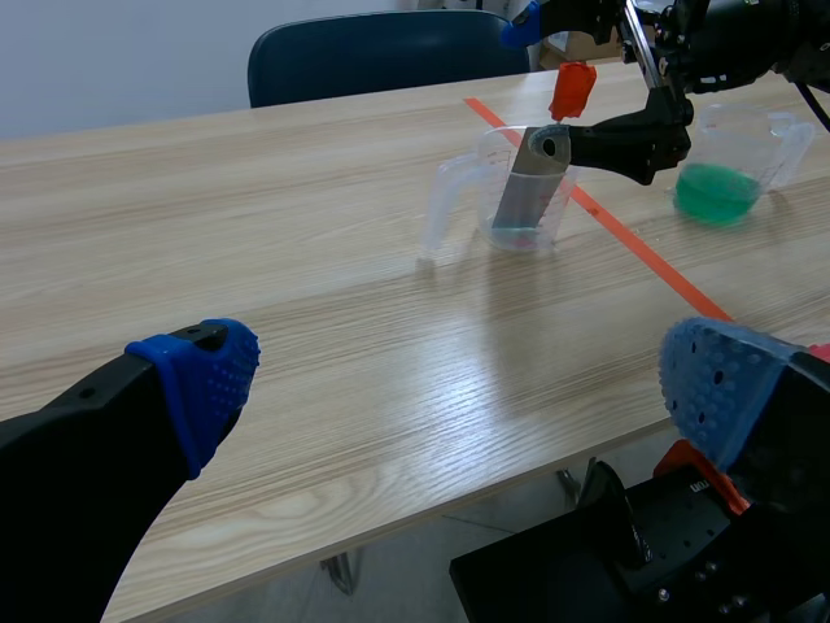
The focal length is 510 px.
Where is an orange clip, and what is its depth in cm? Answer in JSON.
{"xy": [577, 77], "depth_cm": 30.3}
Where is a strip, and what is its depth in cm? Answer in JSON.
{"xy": [704, 305], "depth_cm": 42.1}
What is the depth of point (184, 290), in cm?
42.2
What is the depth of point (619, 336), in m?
0.395
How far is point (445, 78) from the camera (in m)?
0.793
